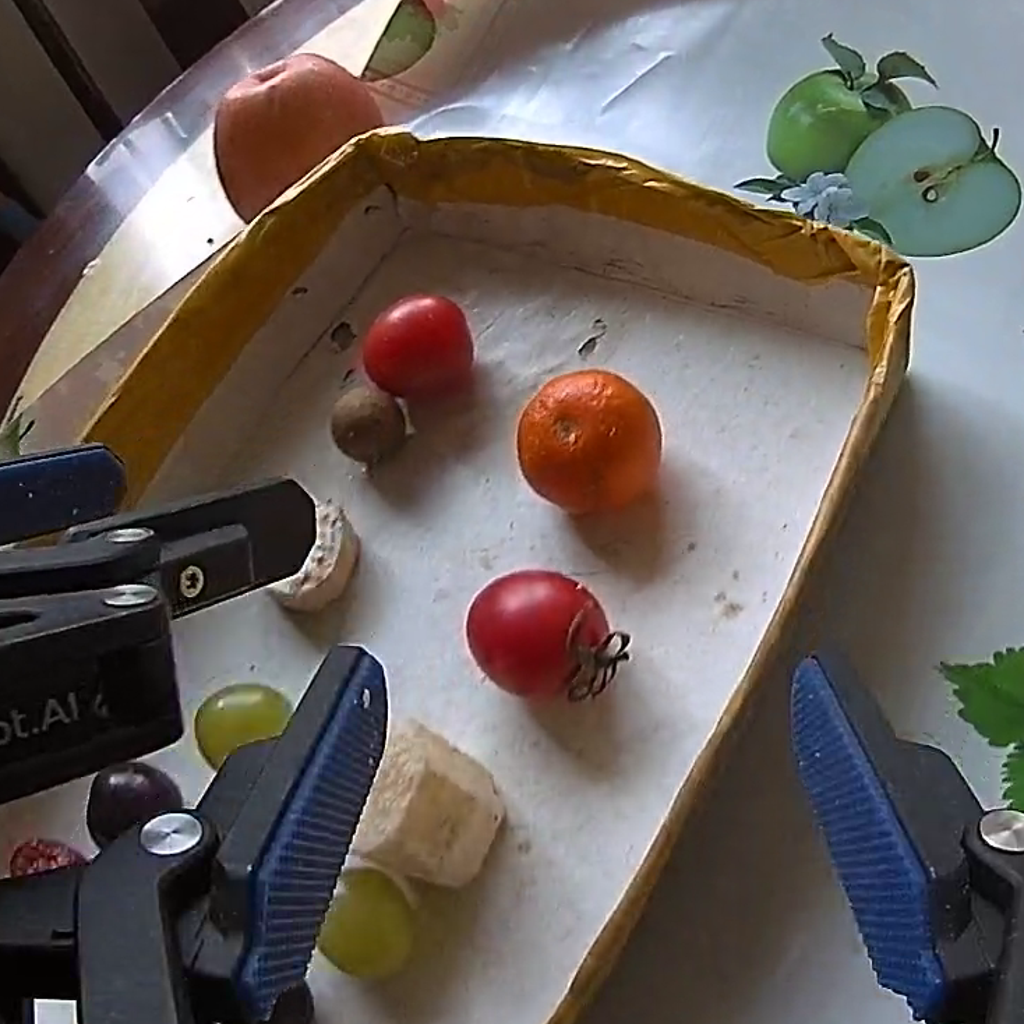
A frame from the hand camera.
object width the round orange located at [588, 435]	1.4 inches
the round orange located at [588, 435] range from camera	8.0 inches
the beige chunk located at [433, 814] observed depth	6.3 inches
